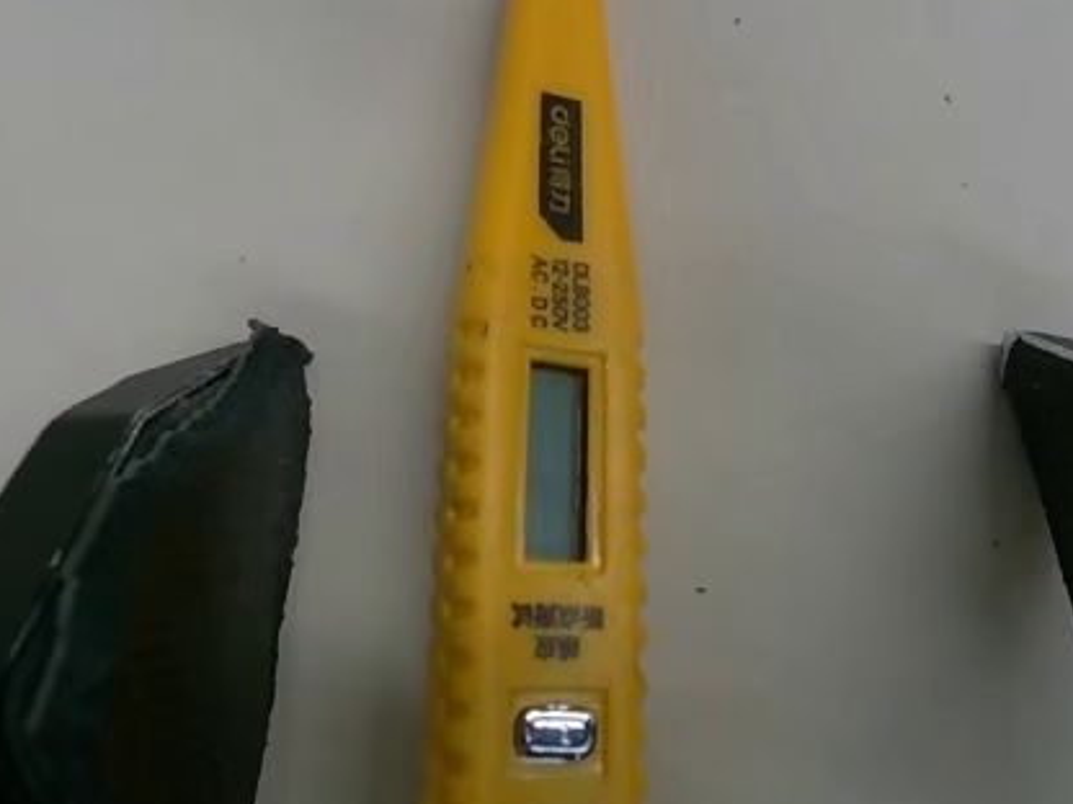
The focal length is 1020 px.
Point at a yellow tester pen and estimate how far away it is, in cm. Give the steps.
Position in the image: (548, 408)
Opposite edges: (452, 355), (638, 355)
Apparent size = 638 - 452 = 186 px
True size ≈ 1.6 cm
Distance from the camera = focal length · true size / apparent size = 1020 · 1.6 / 186 = 8.8 cm
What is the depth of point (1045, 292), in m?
0.109
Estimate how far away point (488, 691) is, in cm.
7.8
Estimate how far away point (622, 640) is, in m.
0.083
